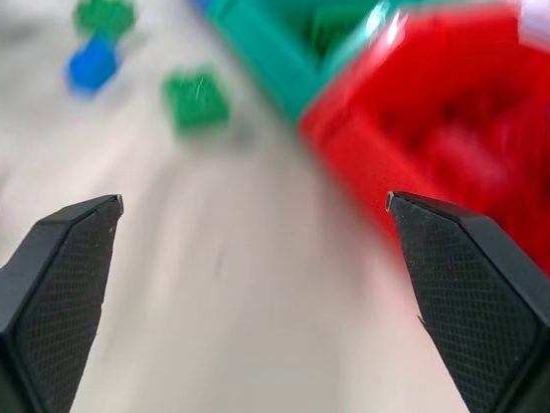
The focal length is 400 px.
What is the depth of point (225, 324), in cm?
15.4
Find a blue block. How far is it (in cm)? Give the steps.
Pixel: (91, 67)
Opposite edges: (73, 86), (113, 45)
Apparent size = √((113 − 73)² + (86 − 45)²) = 57 px
Real size ≈ 3.5 cm
Distance = focal length × real size ÷ apparent size = 400 × 3.5 ÷ 57 = 24.6 cm
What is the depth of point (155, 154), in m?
0.214
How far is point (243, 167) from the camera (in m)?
0.211
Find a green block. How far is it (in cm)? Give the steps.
Pixel: (194, 97)
Opposite edges: (191, 73), (201, 128)
Apparent size = √((201 − 191)² + (128 − 73)²) = 56 px
Real size ≈ 3.3 cm
Distance = focal length × real size ÷ apparent size = 400 × 3.3 ÷ 56 = 23.6 cm
